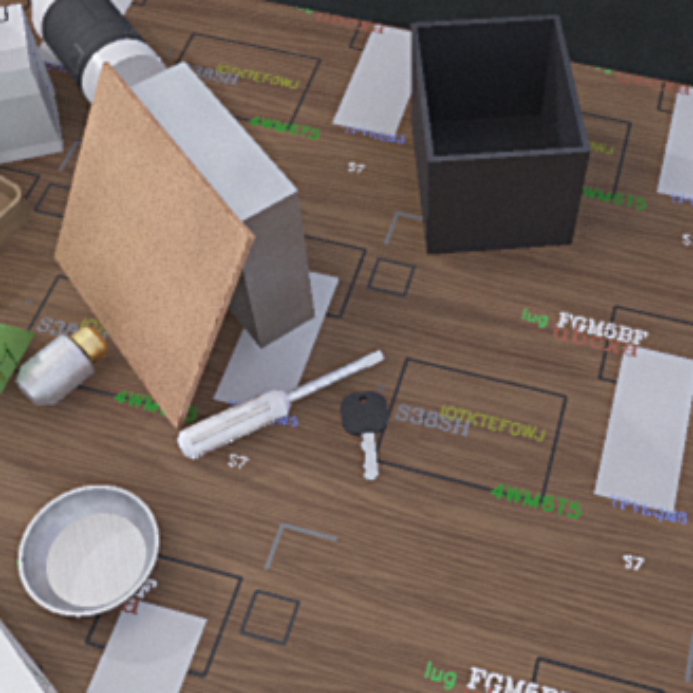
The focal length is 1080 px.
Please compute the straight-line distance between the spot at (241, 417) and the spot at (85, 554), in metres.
0.097 metres

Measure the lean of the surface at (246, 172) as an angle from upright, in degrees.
90°

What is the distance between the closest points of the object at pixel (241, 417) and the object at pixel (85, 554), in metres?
0.032 metres

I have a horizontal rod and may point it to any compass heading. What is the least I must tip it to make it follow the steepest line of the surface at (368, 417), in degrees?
0°

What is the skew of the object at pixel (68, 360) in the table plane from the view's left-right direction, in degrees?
46°

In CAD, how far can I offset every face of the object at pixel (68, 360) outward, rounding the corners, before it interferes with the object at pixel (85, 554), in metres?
0.054 metres

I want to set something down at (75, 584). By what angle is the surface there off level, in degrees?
0°

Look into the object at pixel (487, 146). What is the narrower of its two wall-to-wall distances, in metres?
0.076 metres

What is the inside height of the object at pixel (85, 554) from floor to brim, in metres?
0.013 metres

